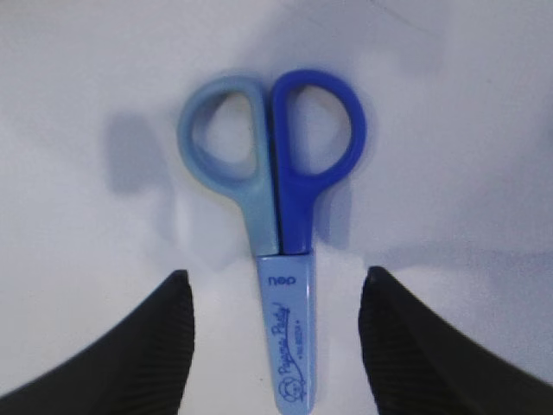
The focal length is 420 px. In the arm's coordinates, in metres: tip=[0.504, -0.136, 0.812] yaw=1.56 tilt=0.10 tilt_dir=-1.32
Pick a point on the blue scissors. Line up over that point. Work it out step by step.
Blue scissors: pixel (275, 225)
Going straight down, the gripper lands at: (276, 257)
Error right in the image ≈ 0.000 m
Error up in the image ≈ 0.010 m
Image right, in the arm's axes = (cos(yaw), sin(yaw)) = (cos(1.56), sin(1.56)) = (0.011, 1.000)
Image up, in the arm's axes = (-sin(yaw), cos(yaw)) = (-1.000, 0.011)
Move = error right * image right + error up * image up = 0.000 * (0.011, 1.000) + 0.010 * (-1.000, 0.011) = (-0.010, 0.000) m
Target = tip + move = (0.504, -0.136) + (-0.010, 0.000) = (0.494, -0.136) m
Length of the move = sqrt((-0.010)^2 + 0.000^2) = 0.010 m
Lined up before moving (within 0.02 m)? 0.010 < 0.02, so yes
